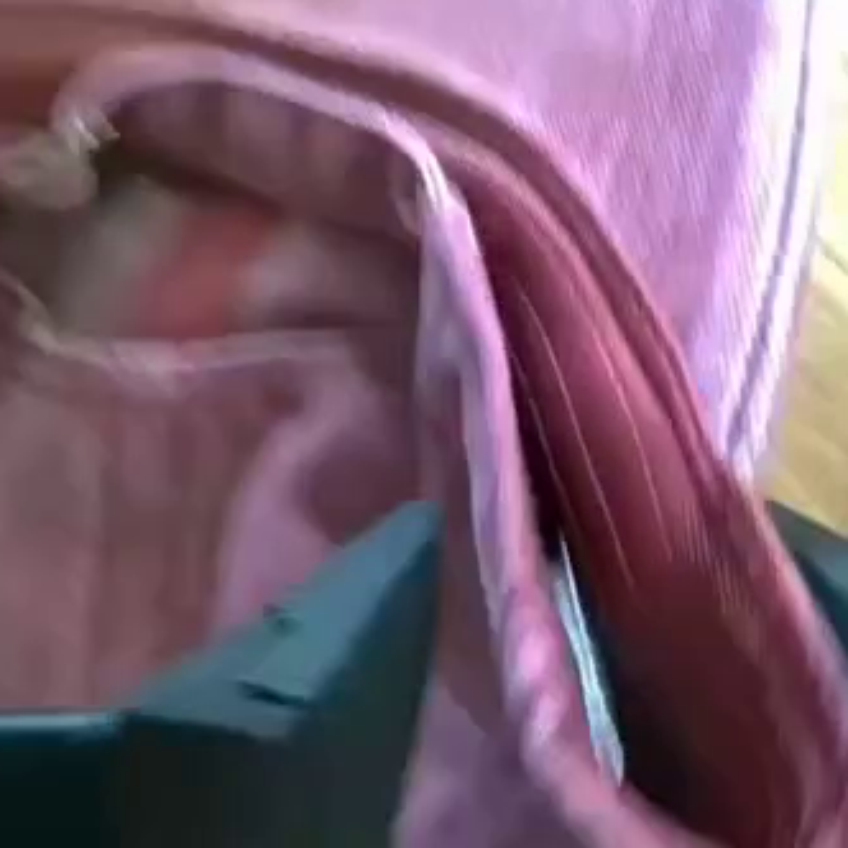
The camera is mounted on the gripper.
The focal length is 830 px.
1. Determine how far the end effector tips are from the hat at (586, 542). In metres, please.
Around 0.005 metres to the hat at (586, 542).
